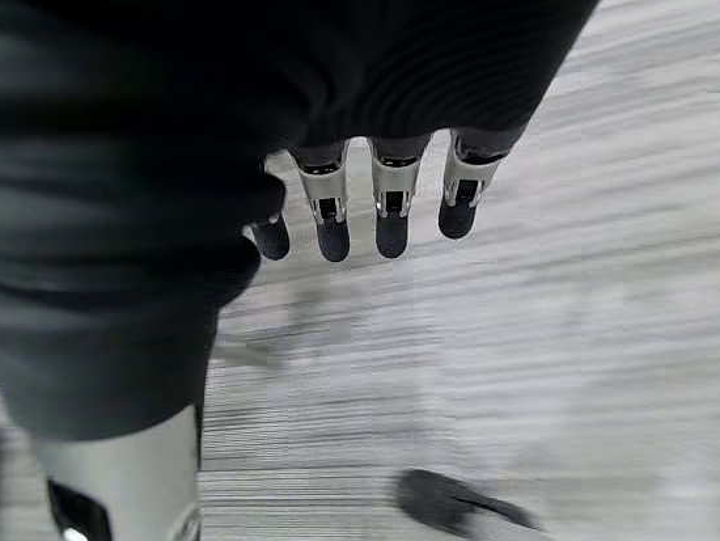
What's the distance to the spot at pixel (441,516) from the camera position (millimetres)? Number only. Answer: 549
Does the spot at pixel (537,216) appear closer to the camera than the spot at pixel (515,470) in this picture? Answer: Nope
Camera distance of the spot at pixel (392,13) (millimetres)? Number only. Answer: 63
What's the distance to the spot at pixel (414,72) from the camera position (millimetres)? Number only. Answer: 77
From where this photo was taken, how far away is the spot at pixel (337,418) (millimetres)? Number only. Answer: 626
What's the camera depth reading for the spot at pixel (190,320) (millimetres)? Number only. Answer: 62
